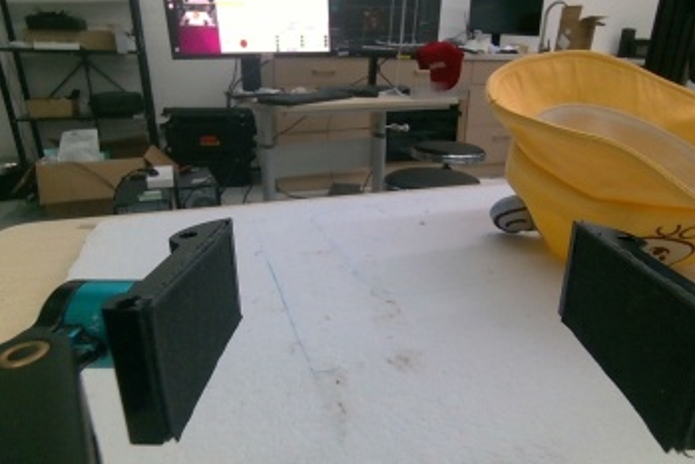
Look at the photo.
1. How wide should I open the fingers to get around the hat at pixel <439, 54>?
177 millimeters
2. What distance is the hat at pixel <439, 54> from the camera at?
1714 millimeters
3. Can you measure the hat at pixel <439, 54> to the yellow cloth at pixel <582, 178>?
1612 millimeters
